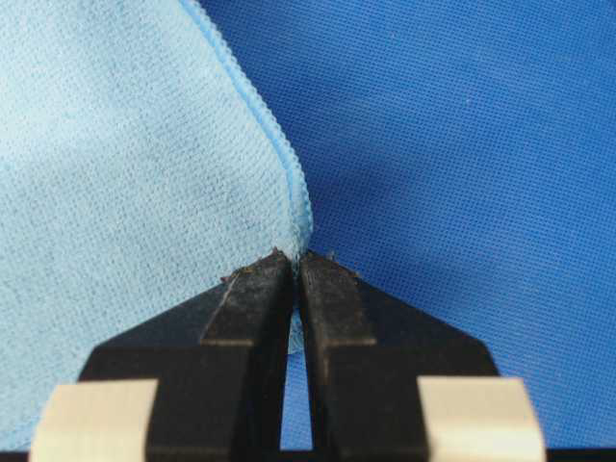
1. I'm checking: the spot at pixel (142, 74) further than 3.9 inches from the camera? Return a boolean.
True
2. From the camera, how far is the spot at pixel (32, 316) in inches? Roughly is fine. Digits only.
7
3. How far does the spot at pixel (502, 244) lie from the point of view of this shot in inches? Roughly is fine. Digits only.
7
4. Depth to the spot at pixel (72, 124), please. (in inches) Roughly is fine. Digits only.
7
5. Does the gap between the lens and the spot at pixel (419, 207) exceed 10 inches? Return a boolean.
False
